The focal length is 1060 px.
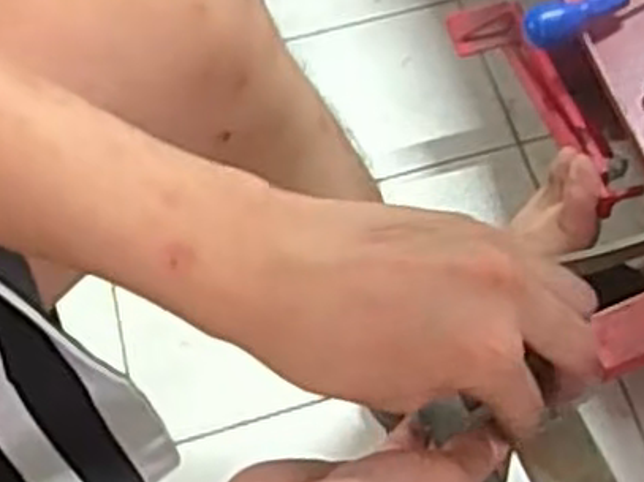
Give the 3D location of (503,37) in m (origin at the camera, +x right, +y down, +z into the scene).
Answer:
(0.160, -0.179, 0.914)

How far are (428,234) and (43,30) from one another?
0.171m

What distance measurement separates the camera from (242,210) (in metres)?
0.351

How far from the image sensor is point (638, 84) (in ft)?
2.595

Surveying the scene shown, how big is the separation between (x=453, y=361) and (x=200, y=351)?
2.191ft

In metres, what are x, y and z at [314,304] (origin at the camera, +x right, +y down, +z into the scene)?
(-0.002, 0.020, 0.343)

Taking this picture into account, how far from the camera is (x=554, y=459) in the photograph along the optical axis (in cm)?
40.4

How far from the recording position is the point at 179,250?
0.343 meters

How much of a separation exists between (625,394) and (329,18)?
1.642 feet

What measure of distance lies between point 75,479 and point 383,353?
0.623 feet

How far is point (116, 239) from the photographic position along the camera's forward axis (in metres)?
0.339

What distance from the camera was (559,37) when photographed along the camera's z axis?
2.627 feet

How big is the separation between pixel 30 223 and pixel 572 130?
0.572 meters

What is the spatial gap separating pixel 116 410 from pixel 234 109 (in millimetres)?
140

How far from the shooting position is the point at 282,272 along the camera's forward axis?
0.346m

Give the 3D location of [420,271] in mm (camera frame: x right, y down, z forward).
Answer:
(32, 10, 343)

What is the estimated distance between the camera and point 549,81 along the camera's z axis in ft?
2.800

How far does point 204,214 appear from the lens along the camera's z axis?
347mm
